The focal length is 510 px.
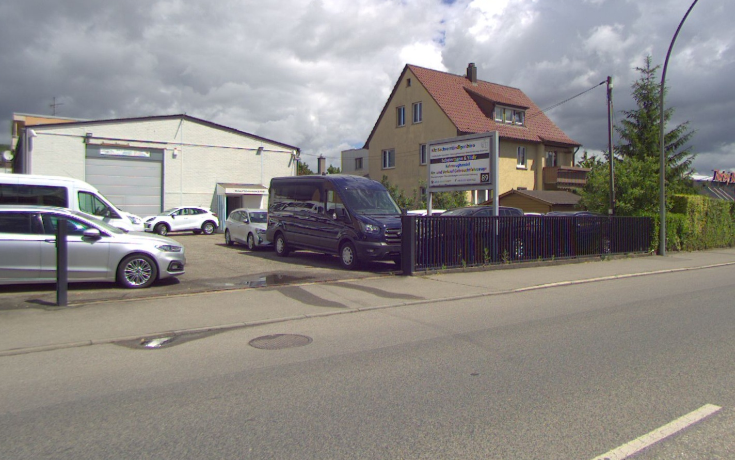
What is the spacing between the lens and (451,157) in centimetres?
1576

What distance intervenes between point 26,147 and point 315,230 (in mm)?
18960

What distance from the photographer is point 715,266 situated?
15.1m

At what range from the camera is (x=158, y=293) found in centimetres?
849

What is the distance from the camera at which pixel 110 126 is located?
1047 inches

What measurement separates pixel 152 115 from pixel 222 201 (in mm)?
6028

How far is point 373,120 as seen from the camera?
3754 centimetres

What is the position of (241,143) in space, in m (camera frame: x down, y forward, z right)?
(-5.12, 31.05, -7.81)

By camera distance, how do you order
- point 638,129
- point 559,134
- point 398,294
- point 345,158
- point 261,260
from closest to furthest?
point 398,294
point 261,260
point 638,129
point 559,134
point 345,158

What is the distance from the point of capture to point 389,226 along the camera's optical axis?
12.7 meters

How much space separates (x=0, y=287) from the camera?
8603 millimetres

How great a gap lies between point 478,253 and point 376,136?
888 inches

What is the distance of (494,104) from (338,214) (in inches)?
982

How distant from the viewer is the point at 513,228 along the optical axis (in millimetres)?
14431

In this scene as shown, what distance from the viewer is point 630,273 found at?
13288mm

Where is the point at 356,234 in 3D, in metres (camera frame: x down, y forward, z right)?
(0.10, 12.64, -0.27)

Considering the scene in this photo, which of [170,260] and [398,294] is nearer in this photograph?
[398,294]

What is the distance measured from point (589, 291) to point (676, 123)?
21408mm

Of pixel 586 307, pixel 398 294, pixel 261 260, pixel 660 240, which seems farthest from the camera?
pixel 660 240

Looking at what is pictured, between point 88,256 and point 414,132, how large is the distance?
27.1 meters

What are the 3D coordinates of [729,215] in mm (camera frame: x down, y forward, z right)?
(-649, 24011, 16690)

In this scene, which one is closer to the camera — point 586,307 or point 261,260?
point 586,307

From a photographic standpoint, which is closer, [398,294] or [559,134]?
[398,294]
